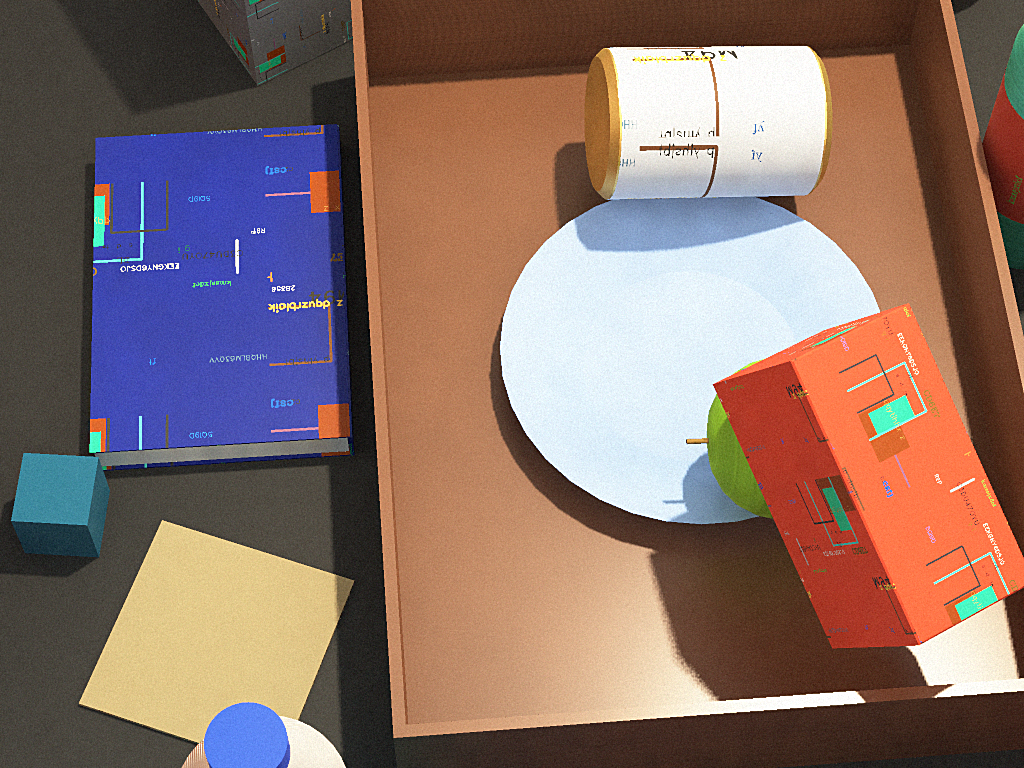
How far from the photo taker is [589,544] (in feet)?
3.569

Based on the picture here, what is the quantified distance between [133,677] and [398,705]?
0.151m

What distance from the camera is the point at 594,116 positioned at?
113.7 centimetres

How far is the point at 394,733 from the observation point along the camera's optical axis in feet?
3.170

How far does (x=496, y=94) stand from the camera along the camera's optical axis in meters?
1.214

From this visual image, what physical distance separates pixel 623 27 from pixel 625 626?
0.325 metres

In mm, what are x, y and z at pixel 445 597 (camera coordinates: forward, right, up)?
(1075, -31, -100)

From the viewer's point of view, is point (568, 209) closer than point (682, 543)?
No

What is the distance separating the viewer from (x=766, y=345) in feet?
3.727

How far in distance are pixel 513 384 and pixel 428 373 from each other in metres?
0.049

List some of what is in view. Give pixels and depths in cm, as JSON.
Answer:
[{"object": "box", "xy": [873, 482], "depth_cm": 93.7}, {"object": "plate", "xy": [661, 337], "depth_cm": 113.8}]

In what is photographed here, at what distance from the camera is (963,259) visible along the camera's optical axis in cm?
114.2

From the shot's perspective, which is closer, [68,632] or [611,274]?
[68,632]

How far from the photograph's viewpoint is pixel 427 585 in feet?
3.535

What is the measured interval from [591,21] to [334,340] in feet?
0.724

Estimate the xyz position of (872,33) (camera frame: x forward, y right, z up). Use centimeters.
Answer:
(121.9, 19.1, 18.6)

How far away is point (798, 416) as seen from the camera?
946 millimetres
